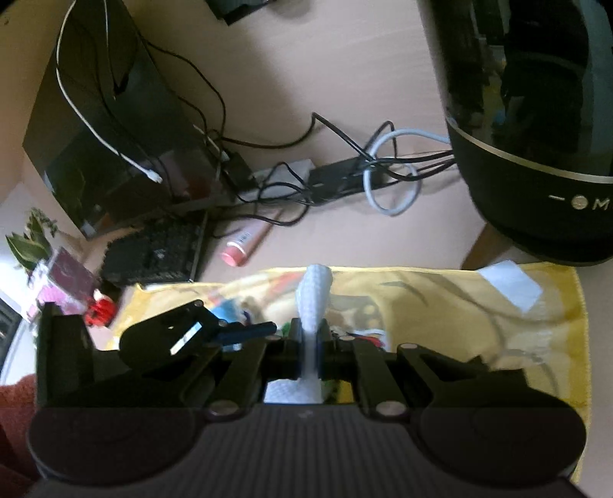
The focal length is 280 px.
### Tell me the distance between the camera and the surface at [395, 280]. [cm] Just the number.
28.8

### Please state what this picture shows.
The picture shows a robotic gripper above a cluttered light-coloured surface with a yellow patterned cloth, a dark keyboard, tangled cables and a large black appliance.

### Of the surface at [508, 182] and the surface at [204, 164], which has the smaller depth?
surface at [508, 182]

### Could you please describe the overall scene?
A black gripper with pale fingertips extends over a yellow patterned cloth on a light-coloured surface. Behind the cloth are a dark keyboard, a pink and white tube, and a tangle of black and pale cables, with a dark screen-like panel to the left. A glossy black rounded appliance stands on the right, and some green leaves are visible at the far left.

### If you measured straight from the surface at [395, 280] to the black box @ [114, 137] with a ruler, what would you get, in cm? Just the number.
45.0

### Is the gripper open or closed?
The gripper appears to be closed, with its pale fingertips together.

